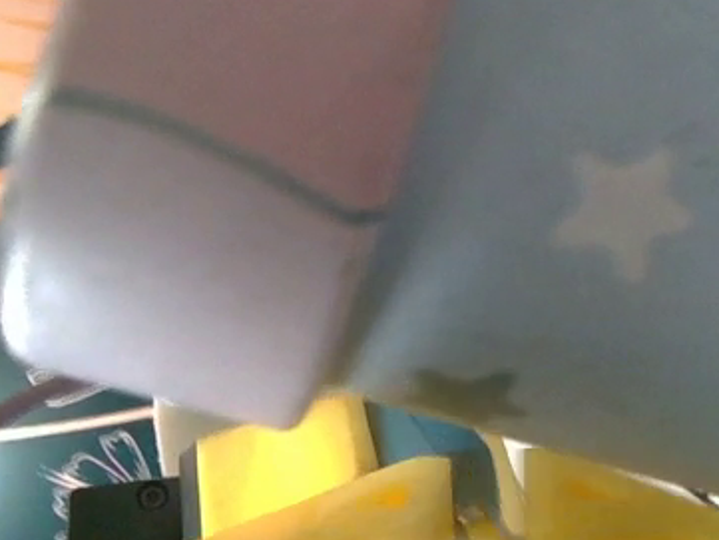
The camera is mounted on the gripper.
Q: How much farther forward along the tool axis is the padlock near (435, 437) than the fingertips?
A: ~0.5 inches
